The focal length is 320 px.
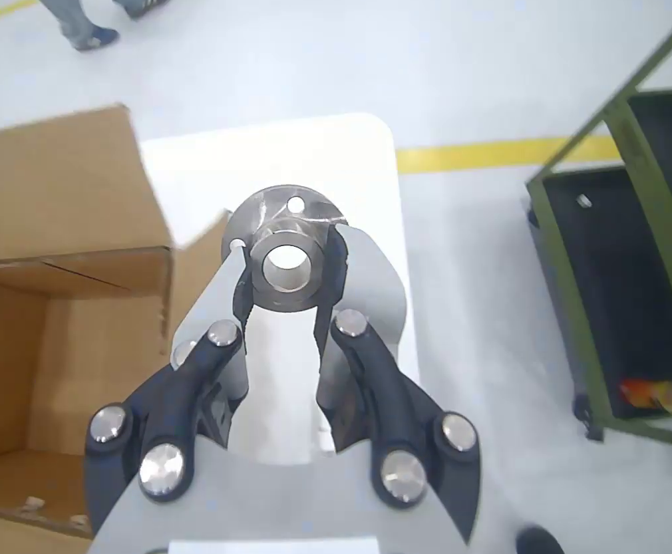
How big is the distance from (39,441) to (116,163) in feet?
1.374

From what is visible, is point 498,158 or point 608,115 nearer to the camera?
point 608,115

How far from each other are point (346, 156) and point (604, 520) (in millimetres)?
1140

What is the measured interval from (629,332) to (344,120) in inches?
35.41

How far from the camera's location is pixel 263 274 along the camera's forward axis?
0.128 m

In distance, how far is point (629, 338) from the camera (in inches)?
33.49

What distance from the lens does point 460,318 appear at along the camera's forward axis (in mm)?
1009

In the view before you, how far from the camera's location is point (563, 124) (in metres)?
1.143

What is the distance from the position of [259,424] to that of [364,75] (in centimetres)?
129.8

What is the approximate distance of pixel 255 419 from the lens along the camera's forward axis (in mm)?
392

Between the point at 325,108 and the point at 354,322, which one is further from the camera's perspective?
the point at 325,108

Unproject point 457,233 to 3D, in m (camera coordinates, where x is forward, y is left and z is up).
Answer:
(1.069, -0.383, 0.141)

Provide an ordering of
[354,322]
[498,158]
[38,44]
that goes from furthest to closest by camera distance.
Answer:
[38,44], [498,158], [354,322]

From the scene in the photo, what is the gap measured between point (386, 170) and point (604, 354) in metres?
0.784

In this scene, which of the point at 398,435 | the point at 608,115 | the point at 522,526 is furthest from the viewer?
the point at 522,526

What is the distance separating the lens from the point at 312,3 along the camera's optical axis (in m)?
1.317

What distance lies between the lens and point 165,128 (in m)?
1.209

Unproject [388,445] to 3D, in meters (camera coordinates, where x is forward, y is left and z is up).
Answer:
(0.066, -0.010, -0.033)

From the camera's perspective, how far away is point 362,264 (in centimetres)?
10.8

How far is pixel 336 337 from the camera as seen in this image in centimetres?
8.7

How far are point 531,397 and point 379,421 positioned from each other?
1075 millimetres

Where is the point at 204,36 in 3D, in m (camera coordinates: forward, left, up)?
(1.307, 0.602, 1.114)

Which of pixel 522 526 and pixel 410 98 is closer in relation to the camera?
pixel 522 526
